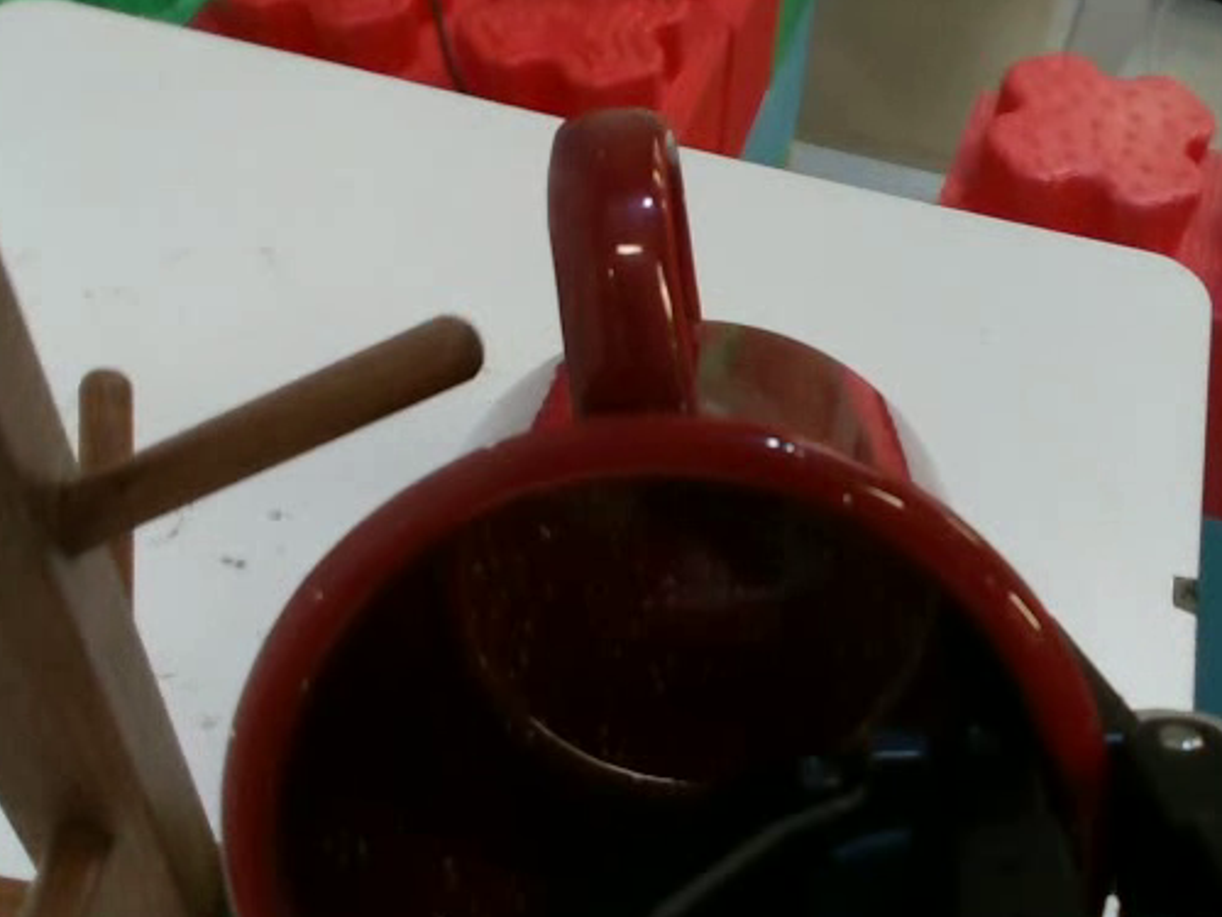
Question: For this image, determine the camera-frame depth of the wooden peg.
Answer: 20.1 centimeters

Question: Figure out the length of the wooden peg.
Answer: 6.5 centimeters

